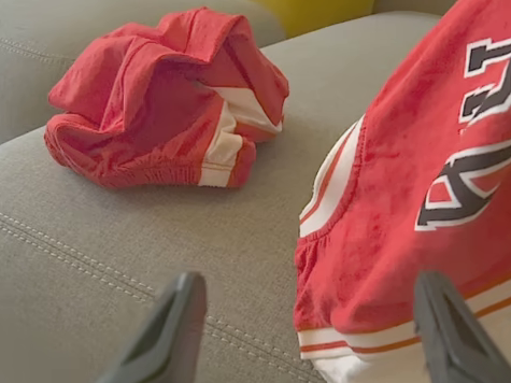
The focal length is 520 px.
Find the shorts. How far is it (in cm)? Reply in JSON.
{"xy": [167, 101], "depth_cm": 37.5}
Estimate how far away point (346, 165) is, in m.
0.250
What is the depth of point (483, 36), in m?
0.184
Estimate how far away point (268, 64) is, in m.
0.421
